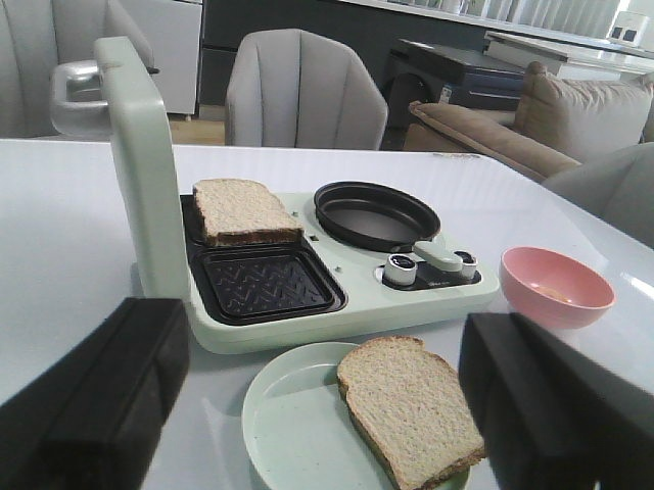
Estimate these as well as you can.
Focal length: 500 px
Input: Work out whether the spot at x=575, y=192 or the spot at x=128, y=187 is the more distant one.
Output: spot at x=575, y=192
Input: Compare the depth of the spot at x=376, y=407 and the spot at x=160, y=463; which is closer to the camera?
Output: spot at x=160, y=463
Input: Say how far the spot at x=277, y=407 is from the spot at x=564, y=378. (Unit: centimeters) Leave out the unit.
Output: 37.3
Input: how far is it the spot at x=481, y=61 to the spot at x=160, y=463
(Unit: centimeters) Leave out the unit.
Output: 229.3
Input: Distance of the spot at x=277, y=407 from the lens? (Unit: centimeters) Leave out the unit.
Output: 42.1
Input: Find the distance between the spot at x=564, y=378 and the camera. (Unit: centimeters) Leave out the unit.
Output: 8.1
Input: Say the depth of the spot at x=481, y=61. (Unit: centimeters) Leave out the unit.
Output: 230.1
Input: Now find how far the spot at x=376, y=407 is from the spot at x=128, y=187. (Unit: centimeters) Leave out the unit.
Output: 26.4
